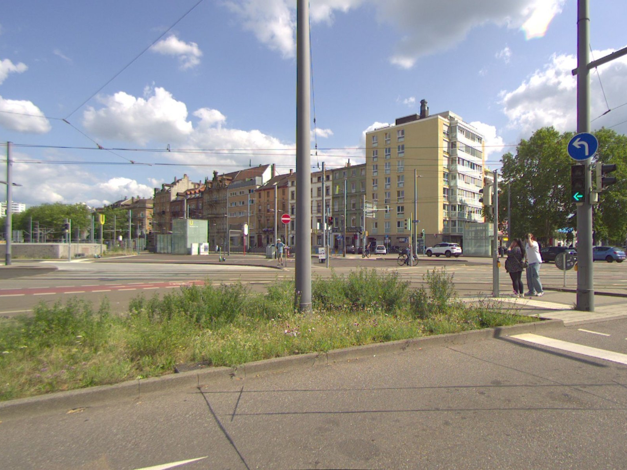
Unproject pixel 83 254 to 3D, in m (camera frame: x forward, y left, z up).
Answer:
(39.68, 22.57, -1.87)

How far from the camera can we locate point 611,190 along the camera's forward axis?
5440 centimetres

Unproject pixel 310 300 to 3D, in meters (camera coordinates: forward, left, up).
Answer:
(7.53, 0.04, -1.24)

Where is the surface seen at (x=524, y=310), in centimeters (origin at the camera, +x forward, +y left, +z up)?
(693, -394, -135)

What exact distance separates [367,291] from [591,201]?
66.3 m

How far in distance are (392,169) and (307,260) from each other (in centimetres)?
6721

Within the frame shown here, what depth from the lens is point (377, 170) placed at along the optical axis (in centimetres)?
7367

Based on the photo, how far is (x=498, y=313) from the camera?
21.3 ft

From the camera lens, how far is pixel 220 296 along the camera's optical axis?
6.79m

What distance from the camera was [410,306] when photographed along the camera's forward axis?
282 inches

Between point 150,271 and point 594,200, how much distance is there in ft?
214

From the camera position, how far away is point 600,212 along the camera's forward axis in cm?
5814

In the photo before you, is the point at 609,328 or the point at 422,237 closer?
the point at 609,328

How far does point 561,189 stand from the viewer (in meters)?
57.7

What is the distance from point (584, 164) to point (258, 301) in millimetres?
64603

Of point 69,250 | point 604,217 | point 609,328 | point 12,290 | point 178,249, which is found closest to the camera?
point 609,328

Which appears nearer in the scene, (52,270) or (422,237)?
(52,270)

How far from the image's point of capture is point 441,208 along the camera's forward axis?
65949mm

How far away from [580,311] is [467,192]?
6794 cm

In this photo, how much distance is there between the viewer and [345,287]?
8.32 metres

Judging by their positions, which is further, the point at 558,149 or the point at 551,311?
the point at 558,149

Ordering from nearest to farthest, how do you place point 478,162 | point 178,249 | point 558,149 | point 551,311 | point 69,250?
point 551,311 → point 558,149 → point 69,250 → point 178,249 → point 478,162

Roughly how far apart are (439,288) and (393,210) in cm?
6468
